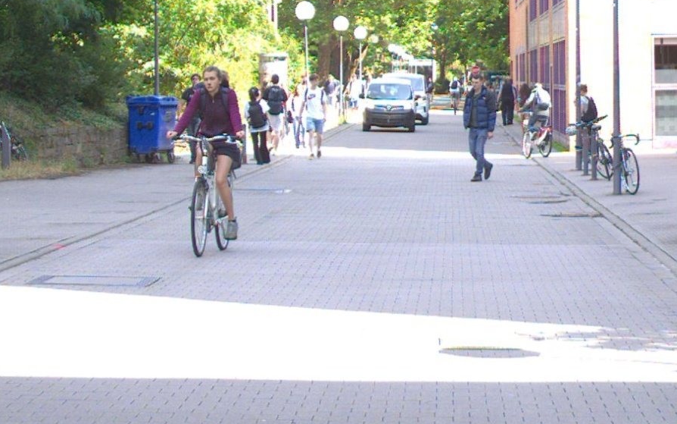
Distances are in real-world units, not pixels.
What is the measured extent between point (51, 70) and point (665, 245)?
2462cm

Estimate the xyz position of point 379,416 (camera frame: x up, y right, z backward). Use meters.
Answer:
(-0.97, 0.19, -12.51)

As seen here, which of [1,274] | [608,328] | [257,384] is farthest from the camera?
[1,274]

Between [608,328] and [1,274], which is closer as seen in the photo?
[608,328]

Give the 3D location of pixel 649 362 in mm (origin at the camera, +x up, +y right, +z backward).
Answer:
(-866, 1805, -15062)

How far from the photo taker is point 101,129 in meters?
49.3

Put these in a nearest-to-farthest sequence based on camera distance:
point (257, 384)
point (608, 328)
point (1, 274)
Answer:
point (257, 384)
point (608, 328)
point (1, 274)

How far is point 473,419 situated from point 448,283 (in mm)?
8619

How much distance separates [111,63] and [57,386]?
3797cm

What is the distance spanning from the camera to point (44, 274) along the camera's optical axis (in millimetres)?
21372

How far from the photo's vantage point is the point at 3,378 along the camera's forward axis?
13.9 meters

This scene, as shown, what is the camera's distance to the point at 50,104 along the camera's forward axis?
4877 centimetres

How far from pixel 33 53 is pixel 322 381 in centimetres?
3188

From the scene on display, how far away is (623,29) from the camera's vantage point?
2441 inches

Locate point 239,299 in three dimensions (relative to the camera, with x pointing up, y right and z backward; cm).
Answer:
(-64, -73, -1930)

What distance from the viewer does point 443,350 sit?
51.5 ft

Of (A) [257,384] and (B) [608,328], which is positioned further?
(B) [608,328]

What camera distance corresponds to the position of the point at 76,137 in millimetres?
47950

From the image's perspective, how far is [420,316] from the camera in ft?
58.8

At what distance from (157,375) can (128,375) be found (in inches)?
6.3

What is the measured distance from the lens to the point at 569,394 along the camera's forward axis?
1338 cm

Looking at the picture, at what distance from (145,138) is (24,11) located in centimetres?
801
